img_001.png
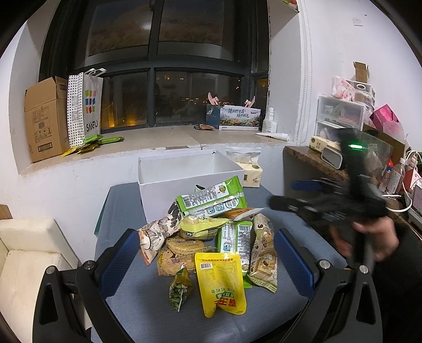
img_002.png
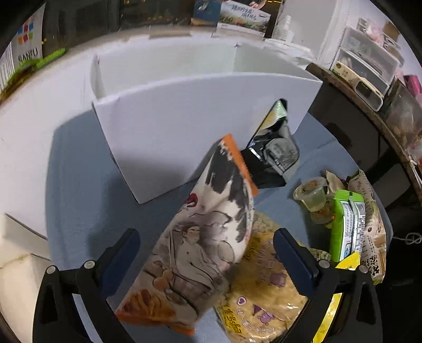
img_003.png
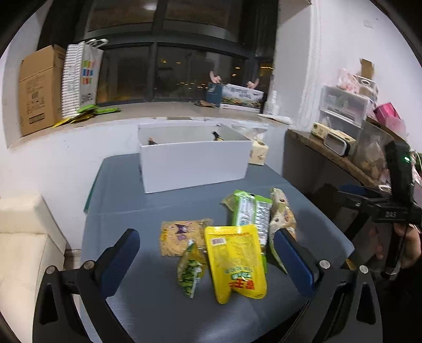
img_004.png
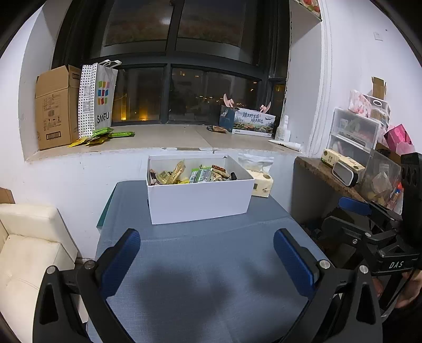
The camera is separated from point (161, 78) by 0.87 metres.
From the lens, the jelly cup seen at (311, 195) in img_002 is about 0.17 metres away.
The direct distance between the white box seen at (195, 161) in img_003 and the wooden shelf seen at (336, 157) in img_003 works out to 0.58 metres.
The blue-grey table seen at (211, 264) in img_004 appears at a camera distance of 0.32 metres.
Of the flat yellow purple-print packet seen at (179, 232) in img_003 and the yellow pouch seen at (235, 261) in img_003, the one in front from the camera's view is the yellow pouch.
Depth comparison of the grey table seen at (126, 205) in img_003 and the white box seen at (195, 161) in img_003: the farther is the white box.
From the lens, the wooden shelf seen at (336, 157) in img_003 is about 0.51 metres away.
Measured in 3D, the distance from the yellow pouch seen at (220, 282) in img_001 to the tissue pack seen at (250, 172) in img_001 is 0.41 metres.
